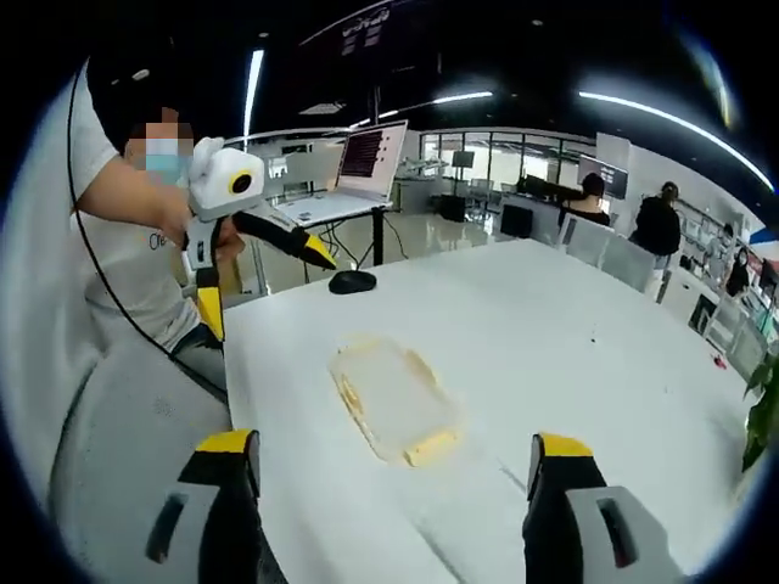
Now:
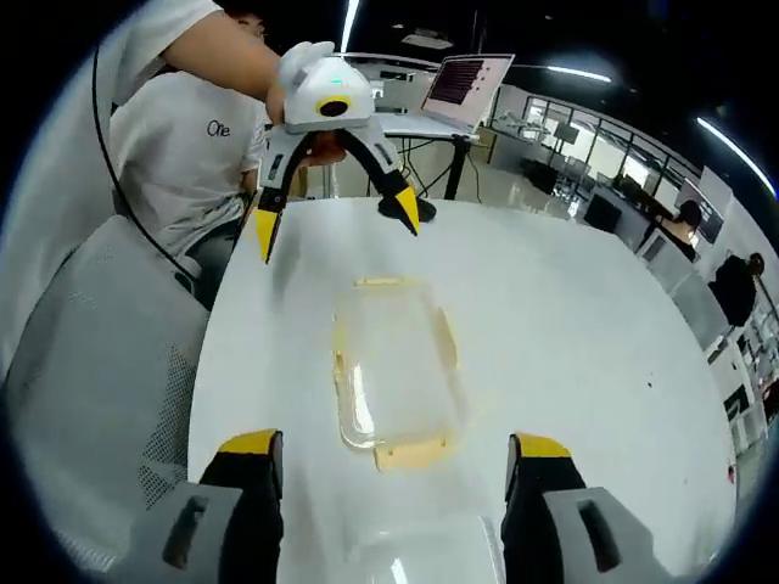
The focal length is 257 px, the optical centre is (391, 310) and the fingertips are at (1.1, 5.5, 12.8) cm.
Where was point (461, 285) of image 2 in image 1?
[417, 328]
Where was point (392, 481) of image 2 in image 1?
[423, 471]
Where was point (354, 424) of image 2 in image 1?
[380, 441]
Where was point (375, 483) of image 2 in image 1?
[410, 476]
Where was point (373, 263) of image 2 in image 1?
[344, 334]
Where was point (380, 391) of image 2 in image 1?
[388, 415]
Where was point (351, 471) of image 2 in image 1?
[388, 472]
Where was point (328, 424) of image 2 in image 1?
[360, 446]
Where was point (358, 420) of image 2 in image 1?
[381, 438]
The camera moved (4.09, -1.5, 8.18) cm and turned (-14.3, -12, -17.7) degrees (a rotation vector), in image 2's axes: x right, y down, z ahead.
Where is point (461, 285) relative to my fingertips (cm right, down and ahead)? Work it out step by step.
Same point in image 1: (417, 328)
Lens distortion: too large to triangulate
Depth: about 32.1 cm
Right of the camera: about 9.1 cm
Down from the camera: about -3.3 cm
From the fingertips = (right, down, depth) - fingertips = (9.1, -3.3, 32.1) - (1.1, 5.5, 12.8) = (8.0, -8.8, 19.3) cm
Is that point where the fingertips would close? no
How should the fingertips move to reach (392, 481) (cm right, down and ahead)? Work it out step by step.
Same point in image 1: (423, 471)
Lens distortion: noticeable, but triangulation still works here
Corrected for the turn = (423, 471) rotated by (14.3, 12, 17.7) degrees = (434, 406)
Parallax in y = 406 - 481 = -75 px
Pixels from centre = 406 - 310 = 96 px
Depth = (focal length * move down - pixels from centre * move ahead) / parallax = (257 * (-1.5) - 96 * 8.18) / (-75) = (-385.5 - 785.28) / (-75) = -1170.78 / (-75) = 15.6 cm
Right of the camera: about 0.1 cm
Down from the camera: about 12.3 cm
From the fingertips = (right, down, depth) - fingertips = (0.1, 12.3, 15.6) - (1.1, 5.5, 12.8) = (-1.0, 6.8, 2.8) cm
Is that point where the fingertips would close? no
